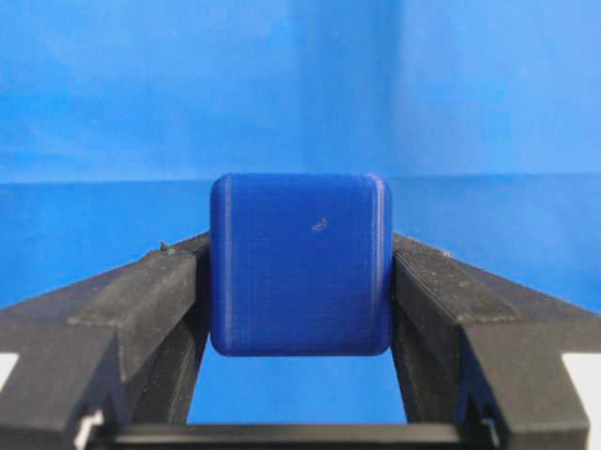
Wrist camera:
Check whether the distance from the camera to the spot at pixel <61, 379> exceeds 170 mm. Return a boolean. false
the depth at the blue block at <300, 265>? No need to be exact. 135 mm
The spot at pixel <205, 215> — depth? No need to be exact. 381 mm
